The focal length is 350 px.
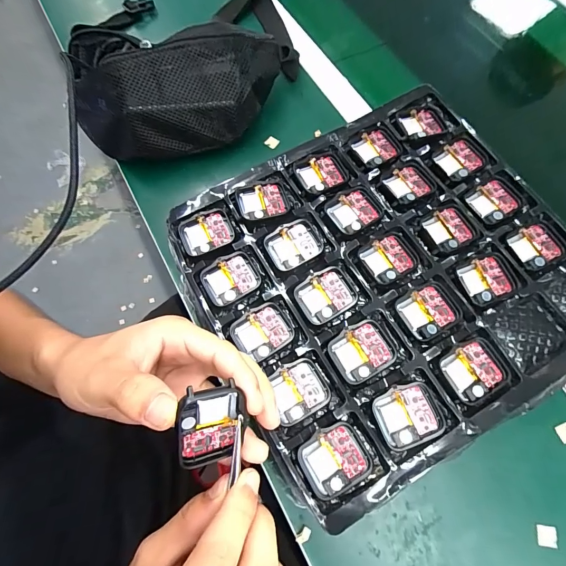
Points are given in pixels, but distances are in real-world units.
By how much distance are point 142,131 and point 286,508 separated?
1.407 ft

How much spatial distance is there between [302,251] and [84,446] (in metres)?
0.321

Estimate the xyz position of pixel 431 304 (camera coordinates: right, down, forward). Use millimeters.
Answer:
(113, 17, 260)

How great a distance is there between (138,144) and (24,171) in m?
1.225

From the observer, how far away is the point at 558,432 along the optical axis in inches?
12.96

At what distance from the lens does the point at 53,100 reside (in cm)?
147.5

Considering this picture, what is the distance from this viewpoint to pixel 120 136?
0.419 meters

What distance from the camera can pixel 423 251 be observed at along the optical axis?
27.8 cm

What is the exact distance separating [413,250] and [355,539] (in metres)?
0.259

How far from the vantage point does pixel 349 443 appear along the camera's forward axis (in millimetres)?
228

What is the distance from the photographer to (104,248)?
3.972ft

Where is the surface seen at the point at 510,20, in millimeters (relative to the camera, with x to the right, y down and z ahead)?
(1051, -1210, 1617)

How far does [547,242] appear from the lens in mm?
282

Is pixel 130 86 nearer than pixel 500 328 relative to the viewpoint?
No

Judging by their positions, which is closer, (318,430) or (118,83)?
(318,430)

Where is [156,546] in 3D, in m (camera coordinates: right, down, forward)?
(-0.068, 0.142, 0.183)

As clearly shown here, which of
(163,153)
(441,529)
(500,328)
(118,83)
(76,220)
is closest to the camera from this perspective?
(500,328)

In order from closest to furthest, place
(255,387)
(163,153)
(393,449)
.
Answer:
1. (255,387)
2. (393,449)
3. (163,153)

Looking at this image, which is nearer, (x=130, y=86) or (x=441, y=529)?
(x=441, y=529)

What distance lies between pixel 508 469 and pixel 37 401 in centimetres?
46.0

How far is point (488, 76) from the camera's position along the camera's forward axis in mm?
1033

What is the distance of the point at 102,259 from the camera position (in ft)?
3.933

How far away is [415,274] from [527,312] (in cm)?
9.0
